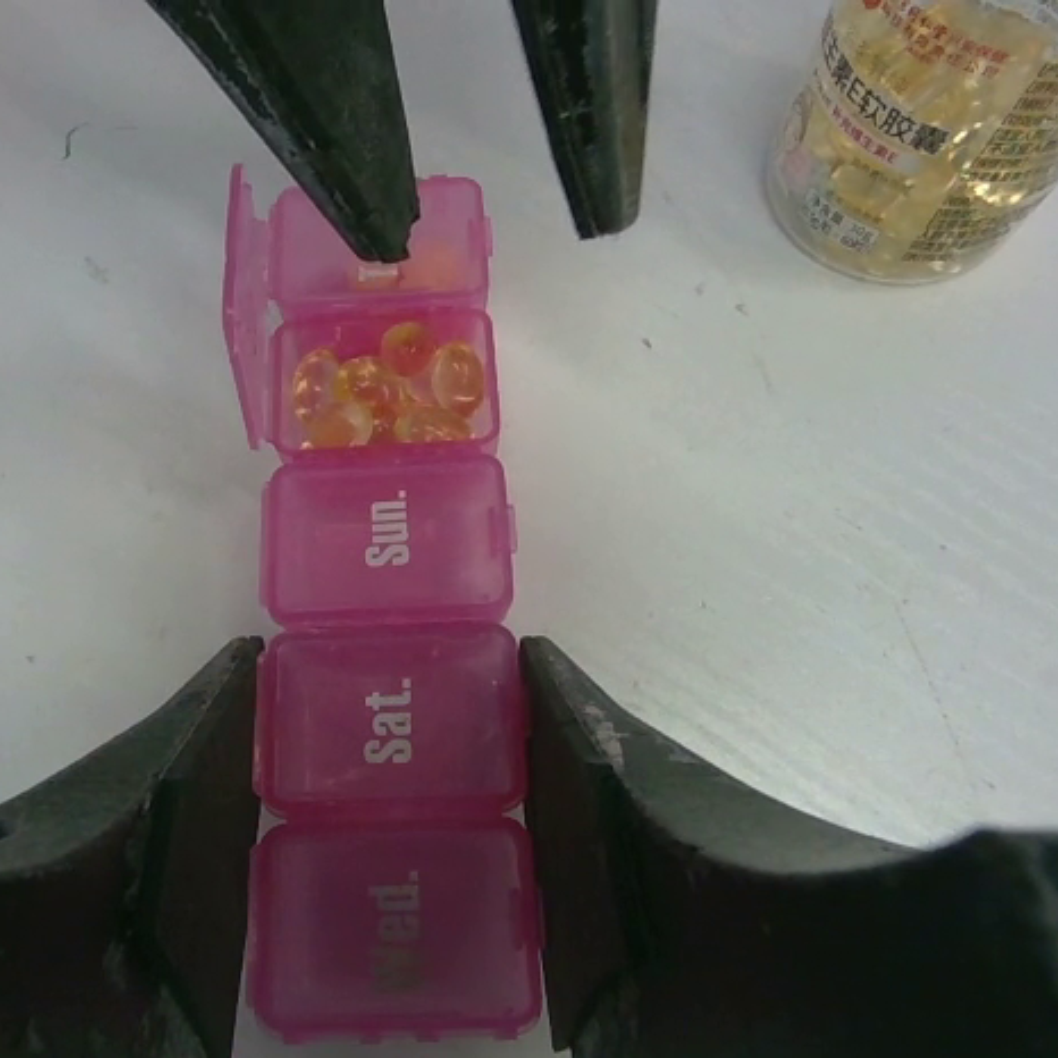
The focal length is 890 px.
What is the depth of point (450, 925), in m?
0.12
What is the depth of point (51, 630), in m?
0.16
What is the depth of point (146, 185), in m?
0.19
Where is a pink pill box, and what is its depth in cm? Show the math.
Position in the image: (389, 929)
Edge pixels: (392, 826), (395, 1034)
Span in pixels = √((395 − 392)² + (1034 − 826)²) = 208 px
Real span ≈ 2.7 cm
Distance = focal length × real span ÷ span in pixels = 890 × 2.7 ÷ 208 = 11.6 cm
